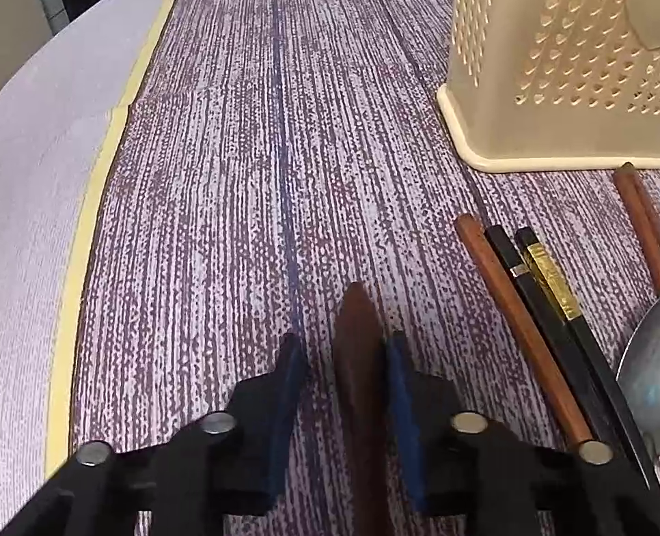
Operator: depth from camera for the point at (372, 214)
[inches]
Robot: 6.2 inches
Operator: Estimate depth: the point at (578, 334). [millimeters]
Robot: 120 millimeters
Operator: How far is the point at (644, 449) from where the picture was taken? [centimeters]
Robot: 9.6 centimeters
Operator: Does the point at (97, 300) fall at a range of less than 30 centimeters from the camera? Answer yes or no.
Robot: yes
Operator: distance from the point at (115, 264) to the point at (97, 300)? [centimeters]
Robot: 1.7 centimeters
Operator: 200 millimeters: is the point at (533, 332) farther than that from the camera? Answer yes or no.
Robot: no
